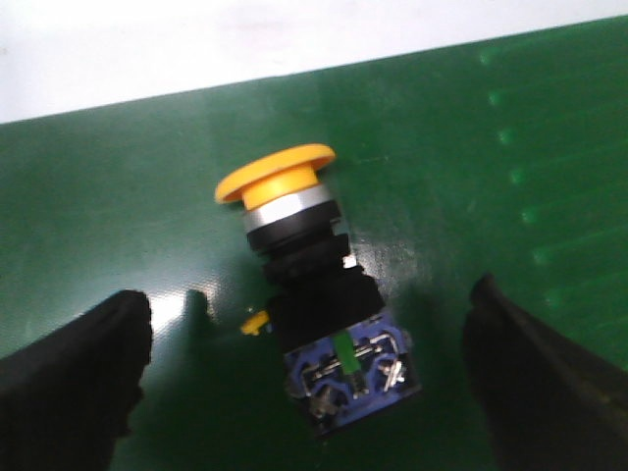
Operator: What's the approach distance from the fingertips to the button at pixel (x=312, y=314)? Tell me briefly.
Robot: 26 mm from the fingertips.
